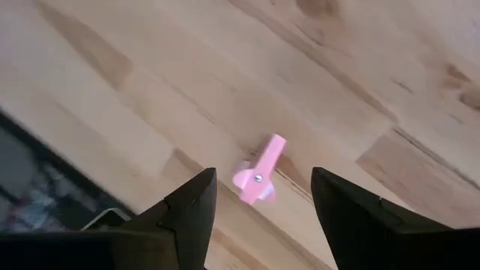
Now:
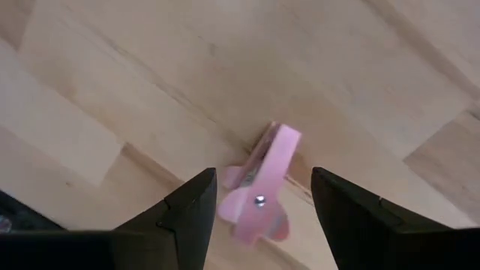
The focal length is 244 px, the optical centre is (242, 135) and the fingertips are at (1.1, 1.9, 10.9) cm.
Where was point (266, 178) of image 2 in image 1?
[262, 166]
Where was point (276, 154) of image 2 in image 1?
[269, 151]
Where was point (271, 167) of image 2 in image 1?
[266, 159]
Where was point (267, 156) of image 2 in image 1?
[263, 152]
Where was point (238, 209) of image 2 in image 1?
[245, 181]
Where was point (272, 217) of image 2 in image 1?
[265, 188]
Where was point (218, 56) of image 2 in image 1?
[235, 94]
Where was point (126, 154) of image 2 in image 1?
[175, 155]
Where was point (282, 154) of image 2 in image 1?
[273, 152]
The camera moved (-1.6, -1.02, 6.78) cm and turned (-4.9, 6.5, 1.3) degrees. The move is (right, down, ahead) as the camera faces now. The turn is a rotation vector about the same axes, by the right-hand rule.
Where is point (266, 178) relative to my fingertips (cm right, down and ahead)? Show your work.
In image 1: (262, 166)
Lens distortion: small
Corrected for the turn = (262, 166) rotated by (4.9, -6.5, -1.3) degrees = (235, 145)
Disparity in y = 145 - 178 = -33 px
Pixels from centre = 145 - 135 = 10 px
Depth = (focal length * move down - pixels from centre * move ahead) / disparity = (244 * (-1.02) - 10 * 6.78) / (-33) = (-248.88 - 67.8) / (-33) = -316.68 / (-33) = 9.6 cm
Right of the camera = (x - centre x) * depth / focal length = (266 - 242) * 9.6 / 244 = 0.9 cm
Down from the camera = (y - centre y) * depth / focal length = (178 - 135) * 9.6 / 244 = 1.7 cm
Offset = (right, down, depth) - fingertips = (0.9, 1.7, 9.6) - (1.1, 1.9, 10.9) = (-0.2, -0.2, -1.3) cm
Between the fingers? yes
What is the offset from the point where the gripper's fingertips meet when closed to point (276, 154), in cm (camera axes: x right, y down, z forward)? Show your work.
In image 1: (269, 151)
Lens distortion: small
Corrected for the turn = (269, 151) rotated by (4.9, -6.5, -1.3) degrees = (241, 130)
Disparity in x = 241 - 276 = -35 px
Pixels from centre = 241 - 242 = -1 px
Depth = (focal length * move right - pixels from centre * move ahead) / disparity = (244 * (-1.6) - (-1) * 6.78) / (-35) = (-390.4 - (-6.78)) / (-35) = -383.62 / (-35) = 11.0 cm
Right of the camera = (x - centre x) * depth / focal length = (276 - 242) * 11.0 / 244 = 1.5 cm
Down from the camera = (y - centre y) * depth / focal length = (154 - 135) * 11.0 / 244 = 0.9 cm
Offset = (right, down, depth) - fingertips = (1.5, 0.9, 11.0) - (1.1, 1.9, 10.9) = (0.4, -1.0, 0.1) cm
Between the fingers? yes
